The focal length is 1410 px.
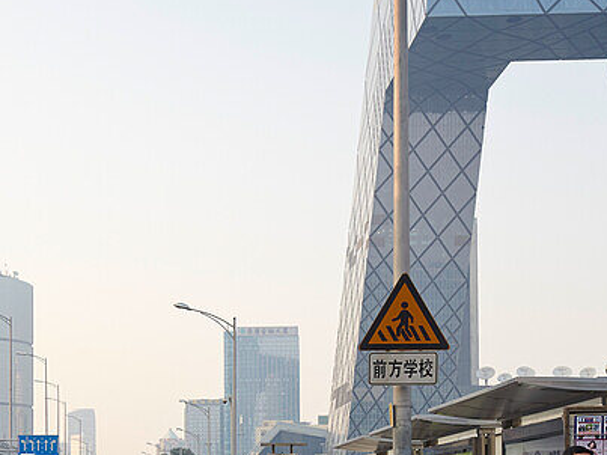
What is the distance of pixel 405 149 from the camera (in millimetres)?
17825

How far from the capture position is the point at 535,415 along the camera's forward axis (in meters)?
17.7

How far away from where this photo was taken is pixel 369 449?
41425mm

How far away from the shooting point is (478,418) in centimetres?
2355

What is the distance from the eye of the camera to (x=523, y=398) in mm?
20587
